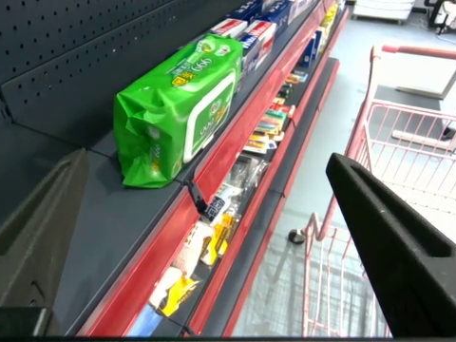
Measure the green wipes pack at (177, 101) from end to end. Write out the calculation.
Real size ~ 21.0 cm
Endpoints: (119, 165), (235, 40)
Apparent size = sqrt((235 - 119)**2 + (165 - 40)**2) = 171 px
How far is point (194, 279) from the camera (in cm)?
71.1
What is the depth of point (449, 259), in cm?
7.9
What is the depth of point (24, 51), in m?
0.462
